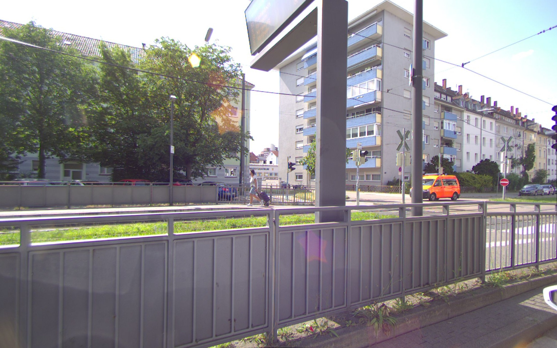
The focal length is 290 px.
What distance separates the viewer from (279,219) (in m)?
9.93

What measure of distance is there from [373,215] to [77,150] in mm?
19181

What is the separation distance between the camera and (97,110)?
63.9 feet

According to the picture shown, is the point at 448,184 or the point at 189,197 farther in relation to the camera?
the point at 448,184

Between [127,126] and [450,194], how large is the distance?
26842 millimetres

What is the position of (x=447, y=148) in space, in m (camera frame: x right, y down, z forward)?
(27.53, -4.39, 47.11)

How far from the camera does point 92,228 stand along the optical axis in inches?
305

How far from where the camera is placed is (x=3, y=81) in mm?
17379

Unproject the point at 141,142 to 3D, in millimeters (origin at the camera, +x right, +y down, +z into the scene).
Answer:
(-9380, -2188, 19228)

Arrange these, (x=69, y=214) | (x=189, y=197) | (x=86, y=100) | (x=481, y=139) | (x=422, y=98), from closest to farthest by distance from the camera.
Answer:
(x=422, y=98), (x=69, y=214), (x=189, y=197), (x=86, y=100), (x=481, y=139)

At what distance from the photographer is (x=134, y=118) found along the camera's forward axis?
20558 millimetres

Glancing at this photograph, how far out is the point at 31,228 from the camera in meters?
7.53

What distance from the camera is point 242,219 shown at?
9842 mm

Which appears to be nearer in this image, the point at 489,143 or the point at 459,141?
the point at 459,141

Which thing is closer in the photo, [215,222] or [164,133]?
[215,222]

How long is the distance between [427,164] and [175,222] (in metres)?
40.0

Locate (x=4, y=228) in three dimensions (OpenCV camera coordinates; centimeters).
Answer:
(-737, 135, 761)

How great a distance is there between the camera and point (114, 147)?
75.5 ft

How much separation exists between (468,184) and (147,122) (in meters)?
41.2

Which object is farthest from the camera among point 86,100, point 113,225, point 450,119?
point 450,119

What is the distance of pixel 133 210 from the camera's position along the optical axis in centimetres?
968

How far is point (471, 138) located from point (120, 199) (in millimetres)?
59690

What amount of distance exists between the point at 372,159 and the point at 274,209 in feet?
87.4
